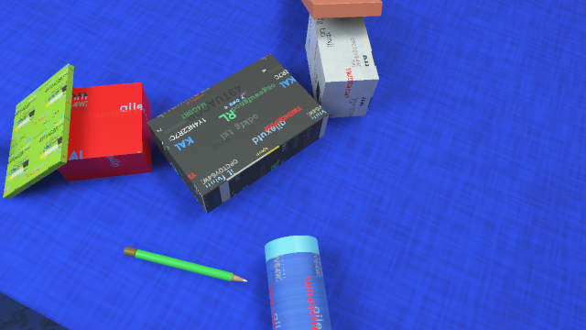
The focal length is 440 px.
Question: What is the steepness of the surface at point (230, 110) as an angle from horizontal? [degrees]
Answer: 0

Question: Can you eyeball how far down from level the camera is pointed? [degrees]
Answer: 63

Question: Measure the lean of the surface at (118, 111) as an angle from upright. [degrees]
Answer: 90

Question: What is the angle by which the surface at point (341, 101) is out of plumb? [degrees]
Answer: 0

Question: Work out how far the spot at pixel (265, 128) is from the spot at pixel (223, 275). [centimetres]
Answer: 14.7

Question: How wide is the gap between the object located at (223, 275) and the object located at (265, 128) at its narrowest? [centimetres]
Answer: 5.1

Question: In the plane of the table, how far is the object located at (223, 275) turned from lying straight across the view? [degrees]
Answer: 13

